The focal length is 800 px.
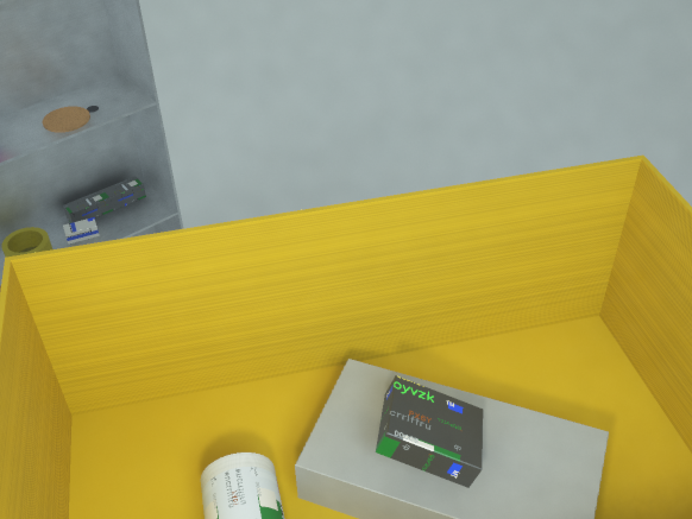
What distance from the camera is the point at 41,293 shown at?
2.338ft

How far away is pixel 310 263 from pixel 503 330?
0.853ft

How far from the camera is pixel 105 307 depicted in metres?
0.740

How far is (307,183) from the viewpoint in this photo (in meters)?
2.503

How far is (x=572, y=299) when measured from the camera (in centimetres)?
89.1

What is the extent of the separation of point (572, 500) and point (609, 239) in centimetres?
28.7

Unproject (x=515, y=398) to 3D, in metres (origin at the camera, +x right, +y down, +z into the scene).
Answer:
(0.175, 0.144, 0.834)

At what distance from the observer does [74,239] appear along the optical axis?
182.1 cm

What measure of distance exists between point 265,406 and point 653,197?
437mm

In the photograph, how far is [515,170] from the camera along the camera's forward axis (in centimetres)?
253.3

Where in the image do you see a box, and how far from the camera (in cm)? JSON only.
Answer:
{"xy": [432, 431], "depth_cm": 68.2}

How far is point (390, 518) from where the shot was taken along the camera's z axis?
2.337ft

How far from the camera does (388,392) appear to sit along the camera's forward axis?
2.373ft

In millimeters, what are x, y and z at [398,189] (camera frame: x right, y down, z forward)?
(163, -217, 2470)

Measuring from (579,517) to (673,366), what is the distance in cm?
20.1
